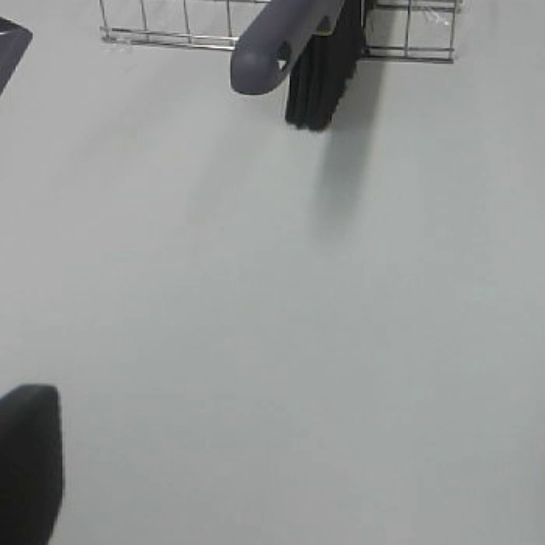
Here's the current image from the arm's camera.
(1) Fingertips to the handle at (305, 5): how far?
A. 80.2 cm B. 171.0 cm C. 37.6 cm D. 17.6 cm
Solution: C.
